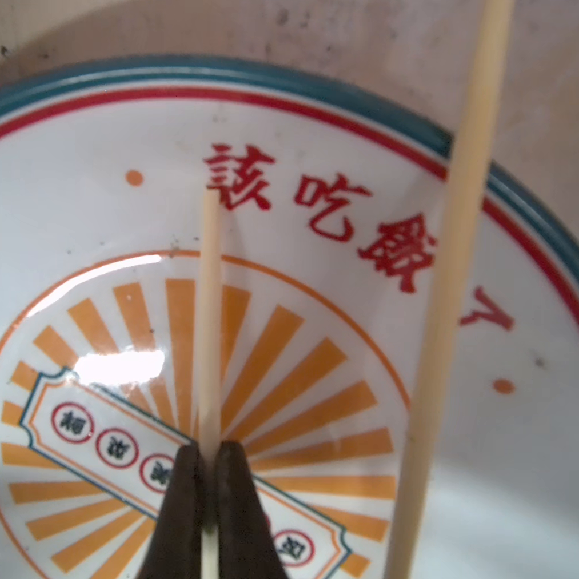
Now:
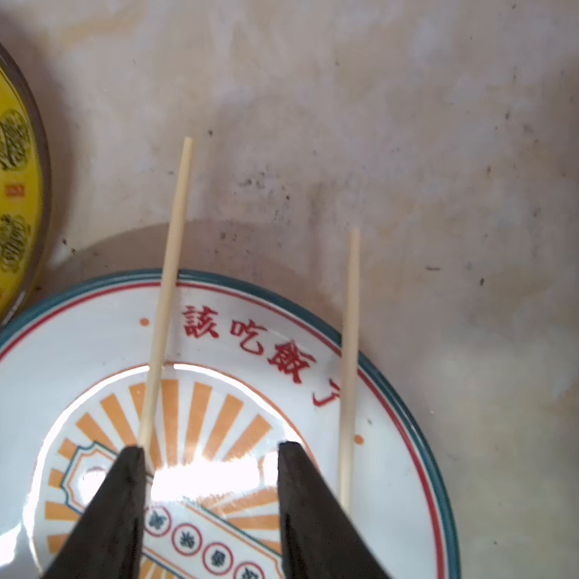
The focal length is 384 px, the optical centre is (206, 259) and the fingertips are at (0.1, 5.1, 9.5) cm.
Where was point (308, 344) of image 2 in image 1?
[452, 222]
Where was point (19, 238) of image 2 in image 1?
out of view
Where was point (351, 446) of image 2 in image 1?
[485, 395]
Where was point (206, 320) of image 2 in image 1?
[249, 175]
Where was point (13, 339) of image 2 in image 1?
out of view
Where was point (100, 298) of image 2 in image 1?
[47, 121]
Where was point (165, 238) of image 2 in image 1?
[170, 18]
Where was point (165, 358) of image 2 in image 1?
[172, 245]
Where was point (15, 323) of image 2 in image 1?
out of view
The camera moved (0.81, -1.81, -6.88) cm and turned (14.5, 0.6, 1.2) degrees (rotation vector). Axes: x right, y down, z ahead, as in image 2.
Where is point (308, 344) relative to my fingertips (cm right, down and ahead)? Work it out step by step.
Same point in image 1: (452, 222)
Lens distortion: small
Without the rotation = (452, 222) rotated by (-14.5, -0.6, -1.2) degrees = (448, 315)
Disparity in x = 448 − 308 = 140 px
Pixels from centre = 448 − 206 = 242 px
Depth = (focal length × move right − pixels from centre × move ahead) / disparity = (384 × 0.81 − 242 × (-6.88)) / 140 = (311.04 − (-1664.96)) / 140 = 1976 / 140 = 14.1 cm
Right of the camera ≈ 3.8 cm
Down from the camera ≈ 2.9 cm
From the fingertips = (right, down, depth) − fingertips = (3.8, 2.9, 14.1) − (0.1, 5.1, 9.5) = (3.7, -2.2, 4.6) cm
Between the fingers? no
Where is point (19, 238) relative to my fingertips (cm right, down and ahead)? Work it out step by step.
Same point in image 1: out of view, so can't triangulate
Estimated depth ≈ 16.3 cm
Right of the camera = (x − centre x) × depth / focal length = (19 − 206) × 16.3 / 384 = -7.9 cm
Down from the camera = (y − centre y) × depth / focal length = (238 − 259) × 16.3 / 384 = -0.9 cm
From the fingertips = (right, down, depth) − fingertips = (-7.9, -0.9, 16.3) − (0.1, 5.1, 9.5) = (-8.0, -6.0, 6.8) cm
Between the fingers? no
